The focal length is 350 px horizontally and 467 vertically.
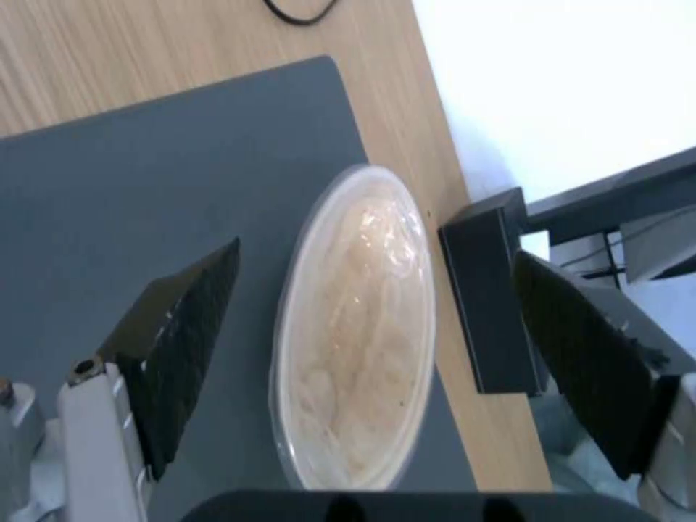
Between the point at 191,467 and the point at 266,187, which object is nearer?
the point at 191,467

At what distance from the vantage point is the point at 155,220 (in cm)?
22.7

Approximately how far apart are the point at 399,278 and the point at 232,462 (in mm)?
174

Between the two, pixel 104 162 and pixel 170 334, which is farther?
pixel 104 162

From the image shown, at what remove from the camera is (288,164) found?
317 mm

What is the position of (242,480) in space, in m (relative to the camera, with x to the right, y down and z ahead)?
(-0.072, 0.111, 0.245)

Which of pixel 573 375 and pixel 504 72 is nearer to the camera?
pixel 573 375

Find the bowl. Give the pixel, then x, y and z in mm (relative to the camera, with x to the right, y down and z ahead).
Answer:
[355,326], at (8, 39, 306)

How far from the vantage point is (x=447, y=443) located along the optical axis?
1.447 feet

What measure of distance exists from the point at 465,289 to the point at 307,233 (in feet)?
1.084

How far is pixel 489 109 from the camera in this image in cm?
56.5

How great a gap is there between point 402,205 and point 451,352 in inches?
9.10

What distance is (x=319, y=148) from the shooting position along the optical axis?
351mm

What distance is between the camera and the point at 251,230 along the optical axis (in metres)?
0.279

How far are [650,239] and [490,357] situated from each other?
135.7 cm

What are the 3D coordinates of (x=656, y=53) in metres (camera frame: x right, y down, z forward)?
(0.392, -0.202, 0.444)

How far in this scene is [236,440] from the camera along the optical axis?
0.807 ft

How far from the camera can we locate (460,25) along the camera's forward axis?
21.54 inches
